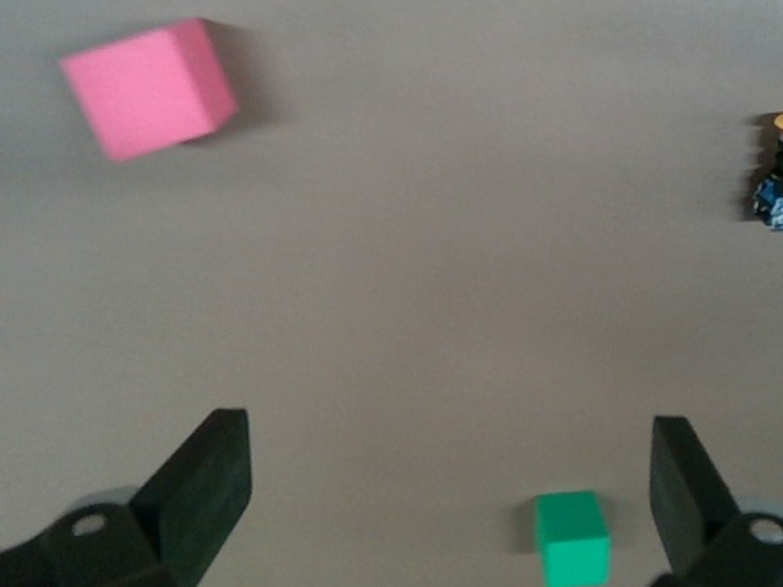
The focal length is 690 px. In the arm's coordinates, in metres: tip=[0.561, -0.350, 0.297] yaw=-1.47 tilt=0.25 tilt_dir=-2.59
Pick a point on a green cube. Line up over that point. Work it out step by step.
Green cube: at (572, 538)
Spot straight below the gripper: (427, 148)
Offset right in the image ~ 0.096 m
Offset up in the image ~ -0.304 m
Image right, in the arm's axes = (cos(yaw), sin(yaw)) = (cos(-1.47), sin(-1.47)) = (0.101, -0.995)
Image up, in the arm's axes = (-sin(yaw), cos(yaw)) = (0.995, 0.101)
Move = offset right * image right + offset up * image up = 0.096 * (0.101, -0.995) + (-0.304) * (0.995, 0.101) = (-0.293, -0.126) m
New position = tip + move = (0.561, -0.350) + (-0.293, -0.126) = (0.268, -0.476) m
Length of the move = sqrt((-0.293)**2 + (-0.126)**2) = 0.319 m
Lined up before the move (within 0.02 m)? 0.319 >= 0.02, so no
